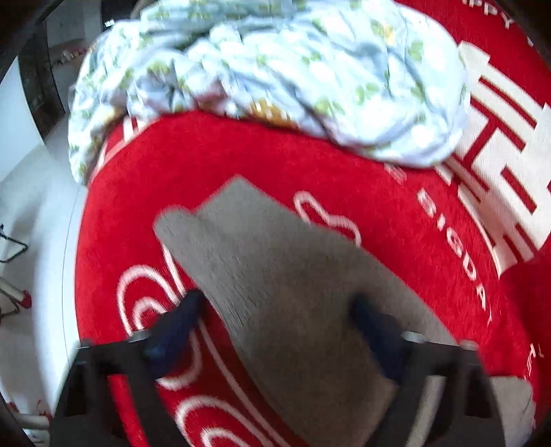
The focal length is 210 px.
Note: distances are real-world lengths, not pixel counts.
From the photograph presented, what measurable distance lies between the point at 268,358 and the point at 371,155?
0.173 m

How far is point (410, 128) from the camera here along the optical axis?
0.150m

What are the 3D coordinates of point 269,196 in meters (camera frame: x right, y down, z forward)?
(-0.006, -0.026, 0.137)

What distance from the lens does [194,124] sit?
170mm

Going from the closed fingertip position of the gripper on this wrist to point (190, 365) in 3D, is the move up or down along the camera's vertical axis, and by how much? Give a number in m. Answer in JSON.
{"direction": "down", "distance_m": 0.032}

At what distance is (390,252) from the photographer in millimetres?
127

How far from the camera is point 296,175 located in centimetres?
14.8

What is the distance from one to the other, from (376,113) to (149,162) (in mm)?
201

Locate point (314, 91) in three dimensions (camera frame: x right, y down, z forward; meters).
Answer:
(0.032, -0.124, 0.149)

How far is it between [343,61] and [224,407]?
0.942 feet

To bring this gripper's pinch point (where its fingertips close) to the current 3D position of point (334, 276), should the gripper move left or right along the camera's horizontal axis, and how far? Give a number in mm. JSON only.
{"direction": "right", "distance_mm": 31}

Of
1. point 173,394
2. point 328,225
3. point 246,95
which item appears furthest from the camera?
point 246,95

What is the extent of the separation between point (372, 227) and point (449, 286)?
8.3 cm

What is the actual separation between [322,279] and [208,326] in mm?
63

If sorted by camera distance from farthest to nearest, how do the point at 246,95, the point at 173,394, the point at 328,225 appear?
the point at 246,95, the point at 328,225, the point at 173,394

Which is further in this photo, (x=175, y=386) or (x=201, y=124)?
(x=201, y=124)

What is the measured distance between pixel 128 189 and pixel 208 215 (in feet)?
0.269

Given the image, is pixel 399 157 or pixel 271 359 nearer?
pixel 271 359

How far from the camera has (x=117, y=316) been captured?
0.317 feet

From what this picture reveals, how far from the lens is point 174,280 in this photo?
0.109m

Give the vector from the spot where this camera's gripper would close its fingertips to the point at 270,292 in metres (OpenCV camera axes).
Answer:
(-0.004, -0.007, -0.028)

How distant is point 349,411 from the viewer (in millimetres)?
75

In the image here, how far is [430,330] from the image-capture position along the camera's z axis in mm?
96

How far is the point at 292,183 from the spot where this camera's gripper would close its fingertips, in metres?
0.073

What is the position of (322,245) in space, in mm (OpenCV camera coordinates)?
(25, 5, 119)

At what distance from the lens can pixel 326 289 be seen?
10.5cm

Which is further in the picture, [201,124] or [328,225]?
[201,124]
